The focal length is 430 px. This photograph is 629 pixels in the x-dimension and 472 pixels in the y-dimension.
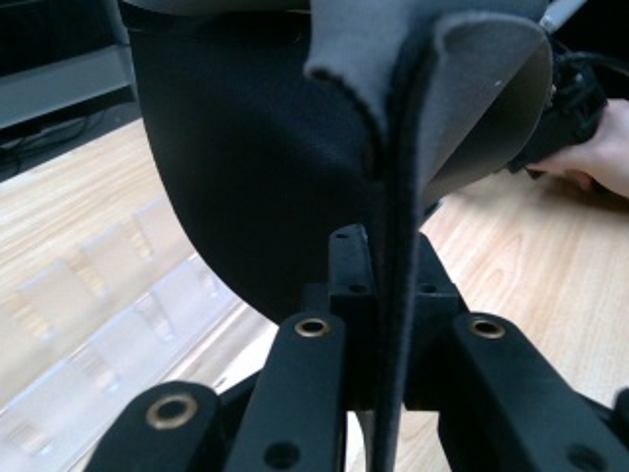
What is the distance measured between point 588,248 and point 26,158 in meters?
1.98

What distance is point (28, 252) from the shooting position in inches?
14.33

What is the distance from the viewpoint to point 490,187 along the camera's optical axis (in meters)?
0.40

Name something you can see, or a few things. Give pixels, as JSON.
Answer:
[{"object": "clear plastic ridged tray", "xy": [63, 325]}]

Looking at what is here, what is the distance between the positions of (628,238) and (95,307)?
0.41 m

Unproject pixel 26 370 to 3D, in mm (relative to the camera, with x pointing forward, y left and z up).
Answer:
(260, 172, -81)

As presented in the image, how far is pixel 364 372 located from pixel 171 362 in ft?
0.73

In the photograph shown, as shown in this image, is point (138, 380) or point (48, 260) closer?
point (138, 380)

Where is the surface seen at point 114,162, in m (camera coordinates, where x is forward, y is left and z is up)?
(0.472, 0.217, 0.080)

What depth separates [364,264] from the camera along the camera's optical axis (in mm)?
91

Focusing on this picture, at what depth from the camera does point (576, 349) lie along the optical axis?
0.27 m

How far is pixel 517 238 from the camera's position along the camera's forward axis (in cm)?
34.7

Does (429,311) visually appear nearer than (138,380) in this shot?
Yes

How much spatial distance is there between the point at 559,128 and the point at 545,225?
8.5 centimetres

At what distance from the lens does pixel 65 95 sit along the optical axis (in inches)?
68.88

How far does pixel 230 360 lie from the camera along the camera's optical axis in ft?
0.90

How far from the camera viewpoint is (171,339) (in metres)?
0.26

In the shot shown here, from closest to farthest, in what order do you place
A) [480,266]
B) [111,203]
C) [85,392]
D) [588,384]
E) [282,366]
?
[282,366], [85,392], [588,384], [480,266], [111,203]
